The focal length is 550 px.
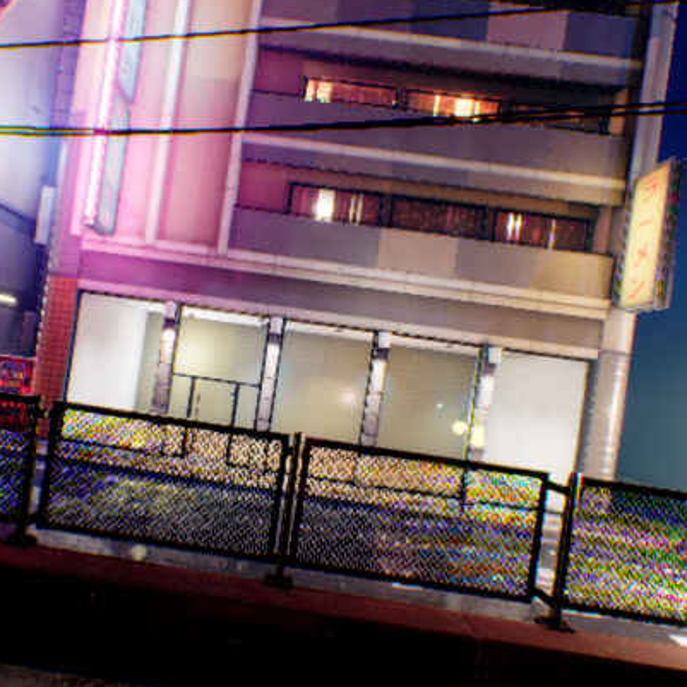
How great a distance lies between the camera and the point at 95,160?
12.8m

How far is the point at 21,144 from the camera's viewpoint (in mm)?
18705

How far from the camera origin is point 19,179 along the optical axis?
18856 millimetres

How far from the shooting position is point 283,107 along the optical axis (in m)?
14.8

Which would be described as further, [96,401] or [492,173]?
[96,401]

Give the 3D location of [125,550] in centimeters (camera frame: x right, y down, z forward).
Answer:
(-328, 313, 778)

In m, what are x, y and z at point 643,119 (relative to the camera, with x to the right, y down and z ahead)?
(7.59, -5.76, 15.59)

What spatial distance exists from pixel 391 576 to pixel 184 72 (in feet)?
47.5

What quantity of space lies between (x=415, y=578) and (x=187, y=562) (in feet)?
14.0

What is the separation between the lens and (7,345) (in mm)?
19324

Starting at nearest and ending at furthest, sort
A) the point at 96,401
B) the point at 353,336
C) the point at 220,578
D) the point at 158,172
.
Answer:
the point at 220,578 → the point at 158,172 → the point at 96,401 → the point at 353,336

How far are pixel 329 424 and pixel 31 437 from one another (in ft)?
59.1

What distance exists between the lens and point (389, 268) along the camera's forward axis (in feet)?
48.9

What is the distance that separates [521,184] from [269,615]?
13.8 m

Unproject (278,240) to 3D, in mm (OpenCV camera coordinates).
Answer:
(-1799, -2731, 14627)

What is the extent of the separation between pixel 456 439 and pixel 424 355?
360 cm

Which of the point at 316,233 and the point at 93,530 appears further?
the point at 316,233

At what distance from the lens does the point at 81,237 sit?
14.1 metres

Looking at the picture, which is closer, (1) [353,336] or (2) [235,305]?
(2) [235,305]

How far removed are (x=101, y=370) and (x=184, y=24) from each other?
10356 millimetres

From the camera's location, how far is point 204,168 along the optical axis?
1469 cm

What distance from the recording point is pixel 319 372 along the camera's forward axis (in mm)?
22227

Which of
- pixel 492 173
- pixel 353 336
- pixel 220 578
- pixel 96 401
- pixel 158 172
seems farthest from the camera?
pixel 353 336
